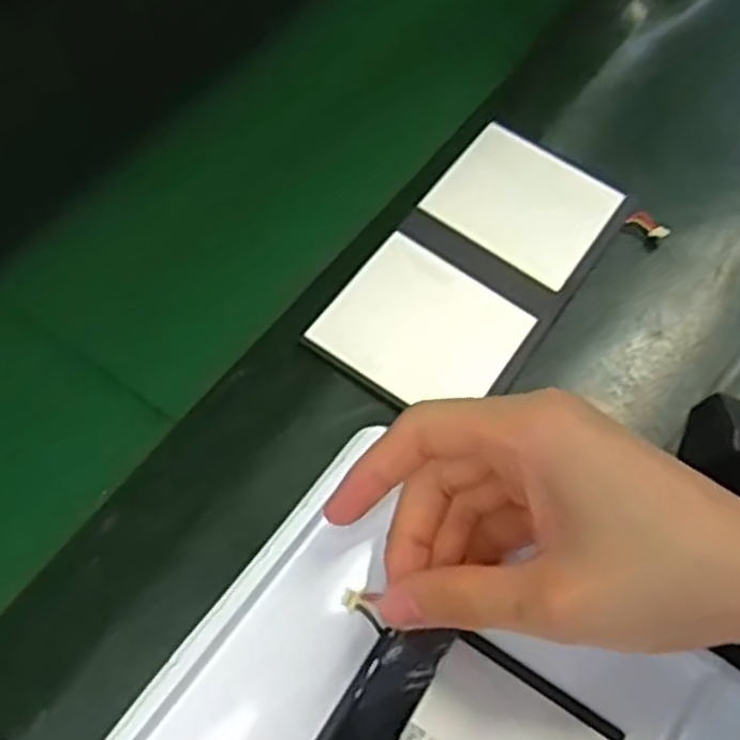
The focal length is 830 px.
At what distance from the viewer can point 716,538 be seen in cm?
24.3

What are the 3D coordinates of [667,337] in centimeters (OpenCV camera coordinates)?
(14.1, -1.6, 39.4)

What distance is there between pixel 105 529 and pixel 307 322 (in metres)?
0.125

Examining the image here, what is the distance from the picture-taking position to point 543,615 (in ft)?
0.815

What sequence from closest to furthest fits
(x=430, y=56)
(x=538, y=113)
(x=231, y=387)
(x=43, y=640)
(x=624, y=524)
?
(x=624, y=524)
(x=43, y=640)
(x=231, y=387)
(x=538, y=113)
(x=430, y=56)

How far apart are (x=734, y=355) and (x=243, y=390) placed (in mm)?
230

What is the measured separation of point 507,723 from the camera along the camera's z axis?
29.9 centimetres

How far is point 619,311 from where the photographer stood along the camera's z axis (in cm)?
40.3

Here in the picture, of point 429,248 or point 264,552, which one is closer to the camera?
point 264,552

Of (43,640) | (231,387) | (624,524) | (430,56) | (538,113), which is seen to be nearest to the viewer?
(624,524)

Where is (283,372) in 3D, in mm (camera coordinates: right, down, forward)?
(-39, 1, 374)

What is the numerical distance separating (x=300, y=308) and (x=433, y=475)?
0.124m

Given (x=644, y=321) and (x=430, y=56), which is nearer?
(x=644, y=321)

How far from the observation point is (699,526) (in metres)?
0.244

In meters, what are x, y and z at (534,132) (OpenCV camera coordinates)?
(0.090, -0.130, 0.456)

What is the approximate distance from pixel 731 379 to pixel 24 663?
327 millimetres

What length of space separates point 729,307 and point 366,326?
0.577ft

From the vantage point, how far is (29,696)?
30.8cm

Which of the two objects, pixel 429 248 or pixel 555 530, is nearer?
pixel 555 530

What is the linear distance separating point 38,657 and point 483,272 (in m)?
0.253

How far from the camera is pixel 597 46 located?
0.476m

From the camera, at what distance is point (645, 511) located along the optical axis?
9.70 inches

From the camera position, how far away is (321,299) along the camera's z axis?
1.271 feet
